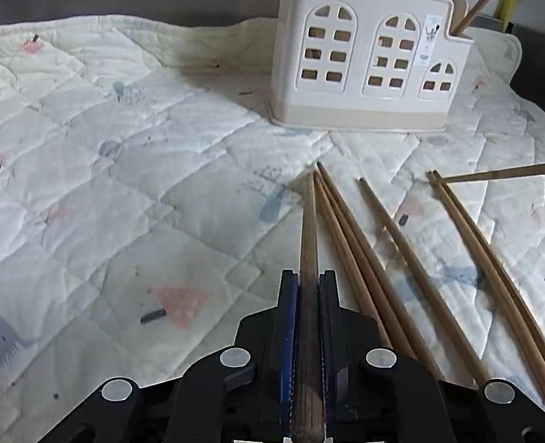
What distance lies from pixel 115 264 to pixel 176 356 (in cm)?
7.0

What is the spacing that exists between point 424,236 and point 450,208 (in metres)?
0.043

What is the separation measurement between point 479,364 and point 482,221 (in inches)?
5.30

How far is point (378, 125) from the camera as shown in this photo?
0.356m

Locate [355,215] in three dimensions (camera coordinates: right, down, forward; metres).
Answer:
(0.058, -0.004, 0.264)

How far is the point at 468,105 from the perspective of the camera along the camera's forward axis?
1.465 ft

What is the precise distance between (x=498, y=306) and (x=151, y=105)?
344 mm

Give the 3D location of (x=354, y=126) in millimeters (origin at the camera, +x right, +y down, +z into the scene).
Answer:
(77, -90, 353)

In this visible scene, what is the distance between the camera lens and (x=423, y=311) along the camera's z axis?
0.674 feet

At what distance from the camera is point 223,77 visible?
41.3cm

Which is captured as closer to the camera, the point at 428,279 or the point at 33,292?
the point at 33,292

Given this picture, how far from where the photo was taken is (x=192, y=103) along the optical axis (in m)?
0.365

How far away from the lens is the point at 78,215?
0.771 ft

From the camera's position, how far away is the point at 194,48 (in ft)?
1.284

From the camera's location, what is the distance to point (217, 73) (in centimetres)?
41.8

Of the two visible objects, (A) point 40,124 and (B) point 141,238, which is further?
(A) point 40,124

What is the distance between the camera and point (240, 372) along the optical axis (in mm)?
79

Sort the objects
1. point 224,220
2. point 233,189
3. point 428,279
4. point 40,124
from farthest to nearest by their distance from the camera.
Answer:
point 40,124 → point 233,189 → point 224,220 → point 428,279

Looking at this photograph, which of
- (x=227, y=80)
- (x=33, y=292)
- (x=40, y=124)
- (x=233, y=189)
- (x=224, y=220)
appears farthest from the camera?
(x=227, y=80)

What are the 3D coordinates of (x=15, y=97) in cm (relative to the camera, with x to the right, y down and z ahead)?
(-29.8, -13.0, 34.9)

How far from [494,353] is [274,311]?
15.8 centimetres

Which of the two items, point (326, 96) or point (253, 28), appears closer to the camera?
point (326, 96)

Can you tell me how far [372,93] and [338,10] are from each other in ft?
0.286
